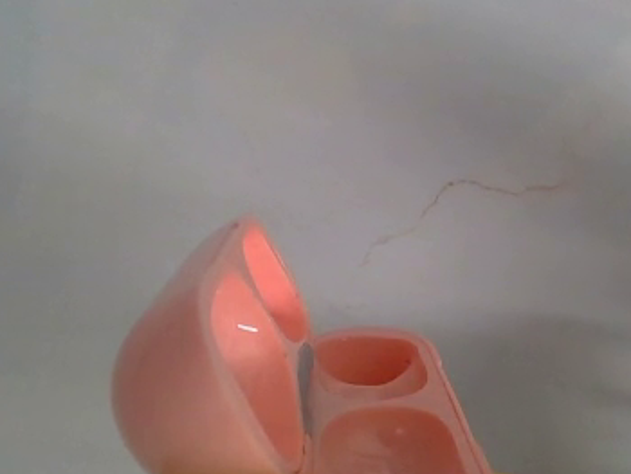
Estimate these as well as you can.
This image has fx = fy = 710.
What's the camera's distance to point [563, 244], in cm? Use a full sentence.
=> The z-distance from the camera to point [563, 244] is 32.4 centimeters.
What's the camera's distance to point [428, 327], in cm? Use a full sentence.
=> The z-distance from the camera to point [428, 327] is 27.4 centimeters.
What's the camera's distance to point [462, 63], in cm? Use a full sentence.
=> The z-distance from the camera to point [462, 63] is 35.0 centimeters.
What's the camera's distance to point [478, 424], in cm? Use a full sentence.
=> The z-distance from the camera to point [478, 424] is 26.4 centimeters.
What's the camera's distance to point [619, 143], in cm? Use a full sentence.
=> The z-distance from the camera to point [619, 143] is 37.4 centimeters.
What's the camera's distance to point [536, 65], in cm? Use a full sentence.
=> The z-distance from the camera to point [536, 65] is 37.4 centimeters.
